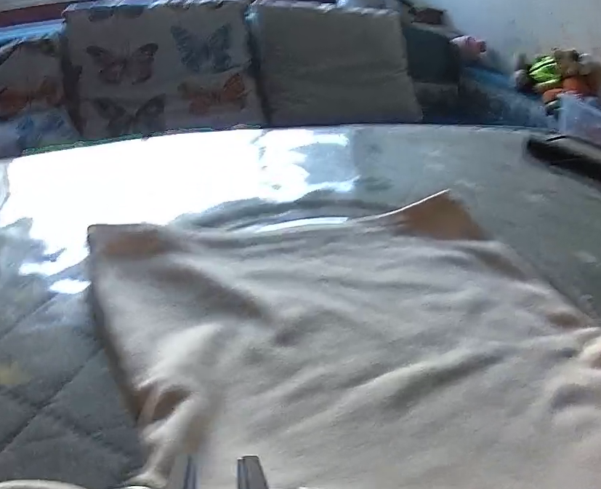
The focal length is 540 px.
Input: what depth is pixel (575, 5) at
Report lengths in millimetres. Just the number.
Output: 1826
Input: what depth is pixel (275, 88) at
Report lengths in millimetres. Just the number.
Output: 1894
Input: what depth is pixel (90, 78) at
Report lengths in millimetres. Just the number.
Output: 1606
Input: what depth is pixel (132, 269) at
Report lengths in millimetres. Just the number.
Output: 304
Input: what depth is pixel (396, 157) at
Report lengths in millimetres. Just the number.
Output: 570
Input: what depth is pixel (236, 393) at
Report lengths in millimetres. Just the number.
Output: 237
